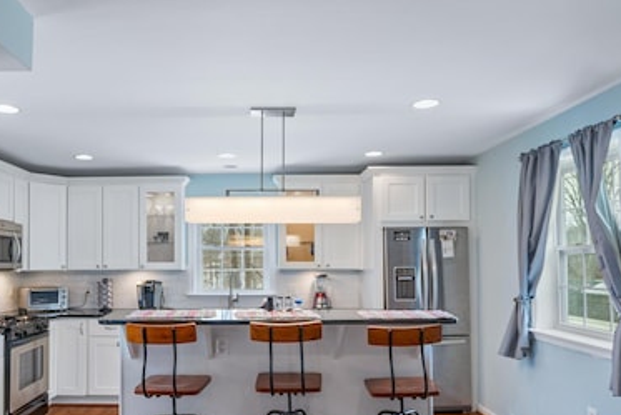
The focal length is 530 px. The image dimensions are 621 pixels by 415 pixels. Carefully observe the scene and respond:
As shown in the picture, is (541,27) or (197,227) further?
(197,227)

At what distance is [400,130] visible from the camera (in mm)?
4290

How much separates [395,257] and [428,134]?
1219 millimetres

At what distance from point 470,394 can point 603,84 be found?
115 inches

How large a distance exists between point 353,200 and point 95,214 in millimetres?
3028

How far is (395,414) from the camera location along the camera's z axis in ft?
10.0

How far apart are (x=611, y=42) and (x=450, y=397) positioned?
3311 millimetres

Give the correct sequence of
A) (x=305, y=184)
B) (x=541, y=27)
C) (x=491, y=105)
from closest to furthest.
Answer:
1. (x=541, y=27)
2. (x=491, y=105)
3. (x=305, y=184)

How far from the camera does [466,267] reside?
508cm

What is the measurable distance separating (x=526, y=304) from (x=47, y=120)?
374 cm

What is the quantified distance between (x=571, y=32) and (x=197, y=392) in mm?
2512

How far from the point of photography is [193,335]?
8.93 ft

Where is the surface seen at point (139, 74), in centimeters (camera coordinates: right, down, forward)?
(-94, -72, 286)

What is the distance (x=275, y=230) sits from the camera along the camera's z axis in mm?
5544

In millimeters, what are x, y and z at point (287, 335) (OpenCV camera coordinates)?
(-129, 682, 2743)

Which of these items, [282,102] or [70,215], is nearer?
[282,102]

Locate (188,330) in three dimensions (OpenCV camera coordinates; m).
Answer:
(-0.65, 0.66, 2.70)

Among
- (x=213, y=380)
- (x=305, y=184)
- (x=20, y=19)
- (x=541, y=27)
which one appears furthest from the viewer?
(x=305, y=184)

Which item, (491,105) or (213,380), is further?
(491,105)

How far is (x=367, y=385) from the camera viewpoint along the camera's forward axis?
3010 millimetres

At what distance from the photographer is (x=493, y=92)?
3.48m

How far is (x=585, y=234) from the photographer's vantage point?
381 cm

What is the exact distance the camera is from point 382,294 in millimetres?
4997
